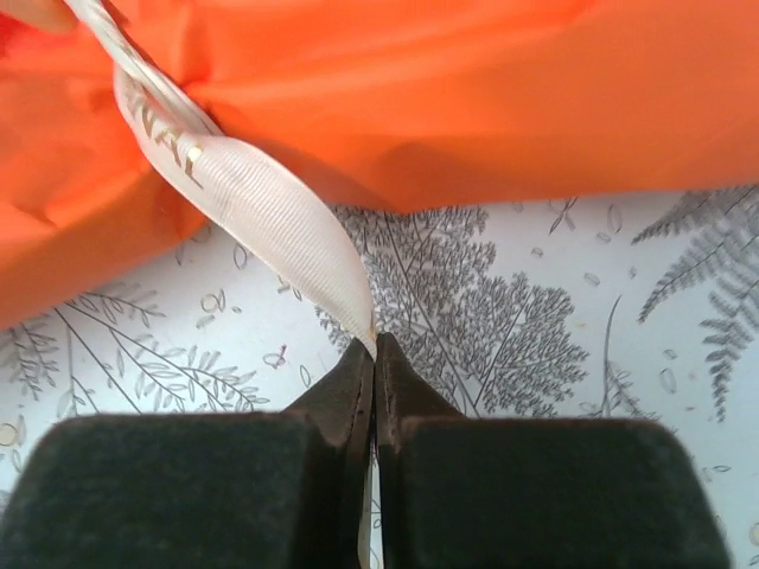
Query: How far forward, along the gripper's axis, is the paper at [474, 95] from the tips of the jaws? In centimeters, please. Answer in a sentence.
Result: Moving straight along its axis, the tool tip reaches the level of the paper at [474, 95] after 2.9 centimeters.
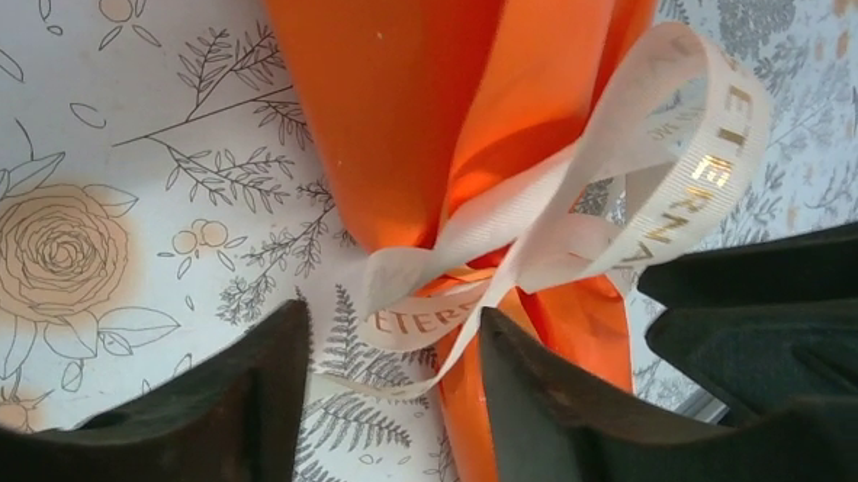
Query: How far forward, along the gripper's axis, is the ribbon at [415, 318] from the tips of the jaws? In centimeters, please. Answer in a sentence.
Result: Moving straight along its axis, the tool tip reaches the level of the ribbon at [415, 318] after 2.7 centimeters.
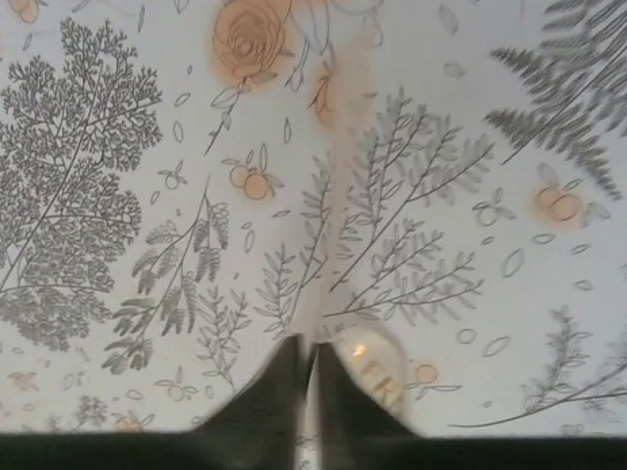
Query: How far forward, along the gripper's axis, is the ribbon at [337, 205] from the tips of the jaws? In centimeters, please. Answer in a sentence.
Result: Moving straight along its axis, the tool tip reaches the level of the ribbon at [337, 205] after 6.7 centimeters.
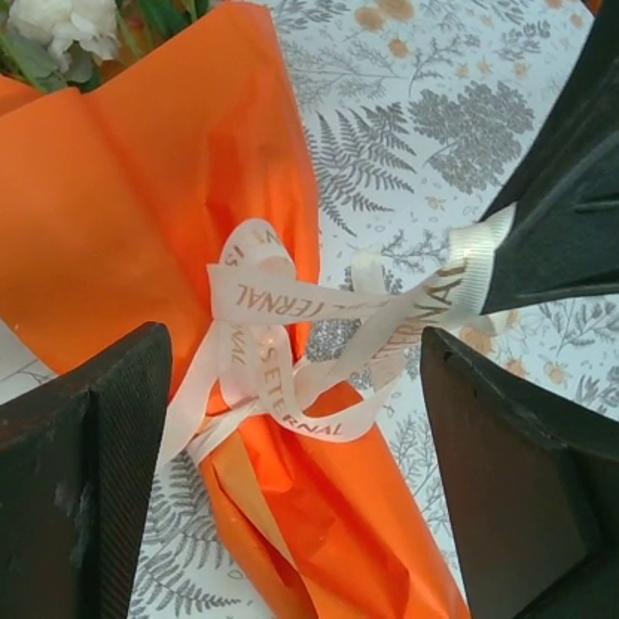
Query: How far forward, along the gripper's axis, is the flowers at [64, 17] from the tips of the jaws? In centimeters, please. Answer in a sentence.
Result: Moving straight along its axis, the tool tip reaches the level of the flowers at [64, 17] after 28.0 centimeters.
